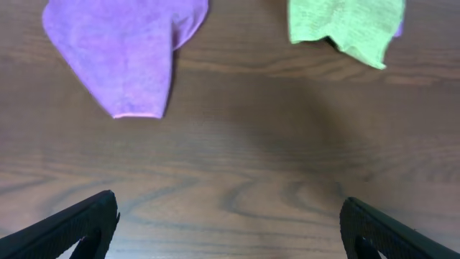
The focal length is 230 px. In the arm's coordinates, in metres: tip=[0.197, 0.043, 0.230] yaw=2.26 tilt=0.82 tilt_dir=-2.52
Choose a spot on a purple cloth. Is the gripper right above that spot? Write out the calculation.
Purple cloth: at (116, 37)
Spot straight below the gripper: (215, 221)
Error right in the picture ≈ -0.175 m
Error up in the picture ≈ 0.284 m
Picture right, in the arm's axes = (cos(yaw), sin(yaw)) = (cos(2.26), sin(2.26)) = (-0.636, 0.772)
Picture up, in the arm's axes = (-sin(yaw), cos(yaw)) = (-0.772, -0.636)
Move = error right × picture right + error up × picture up = -0.175 × (-0.636, 0.772) + 0.284 × (-0.772, -0.636) = (-0.108, -0.316) m
New position = tip + move = (0.197, 0.043) + (-0.108, -0.316) = (0.089, -0.273) m
Length of the move = √((-0.108)² + (-0.316)²) = 0.334 m
Lined up (within 0.02 m)? 0.334 ≥ 0.02, so no
